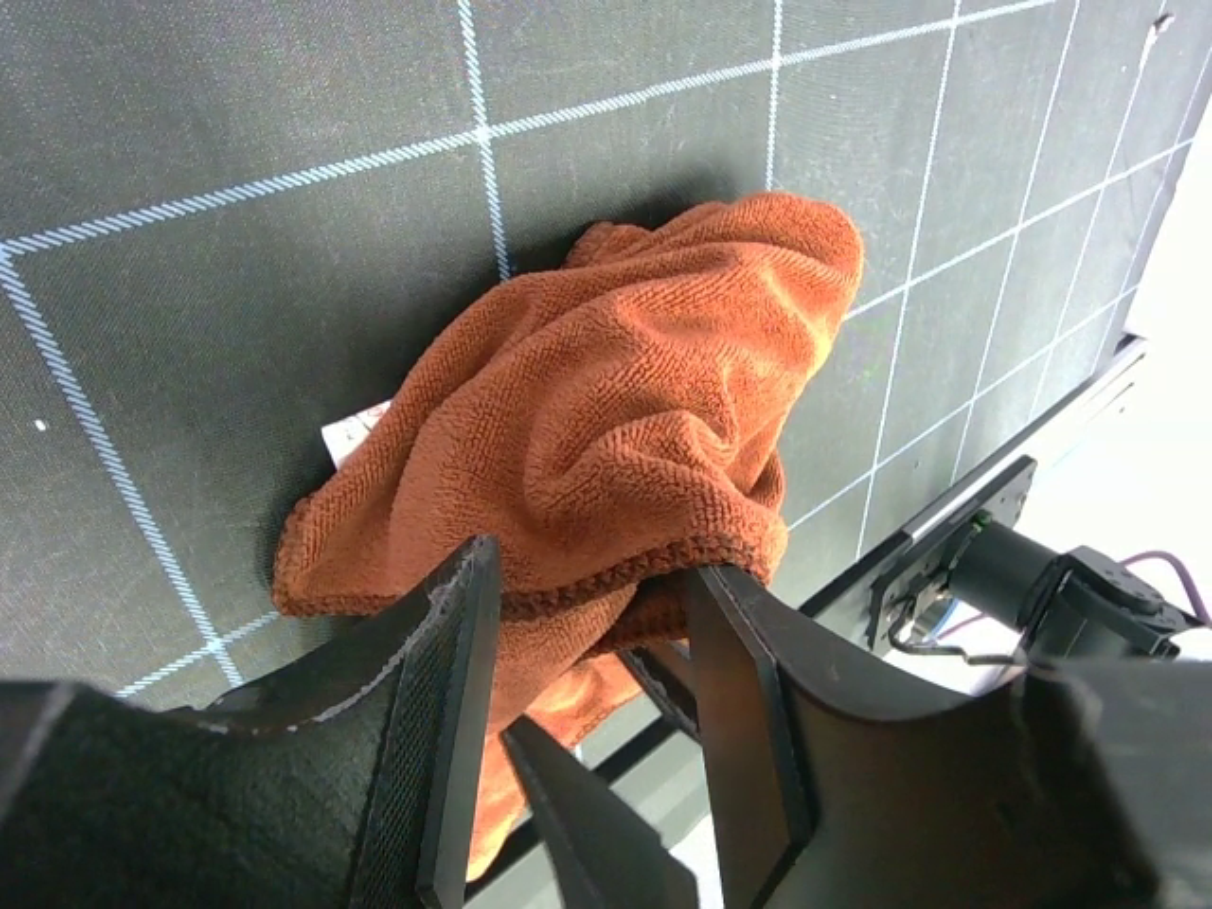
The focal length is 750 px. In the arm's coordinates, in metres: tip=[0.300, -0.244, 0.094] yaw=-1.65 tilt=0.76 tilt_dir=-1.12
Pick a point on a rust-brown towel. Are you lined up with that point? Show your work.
Rust-brown towel: at (591, 421)
Where the gripper would land, going straight down: (582, 542)
Offset right in the picture ≈ 0.019 m
Offset up in the picture ≈ 0.013 m
Picture right, in the arm's axes = (cos(yaw), sin(yaw)) = (cos(-1.65), sin(-1.65)) = (-0.079, -0.997)
Picture up, in the arm's axes = (-sin(yaw), cos(yaw)) = (0.997, -0.079)
Move = offset right × picture right + offset up × picture up = 0.019 × (-0.079, -0.997) + 0.013 × (0.997, -0.079) = (0.011, -0.020) m
Goal = tip + move = (0.300, -0.244) + (0.011, -0.020) = (0.311, -0.264) m
Distance to move = √(0.011² + (-0.020)²) = 0.023 m
Lined up (within 0.02 m)? 0.023 ≥ 0.02, so no
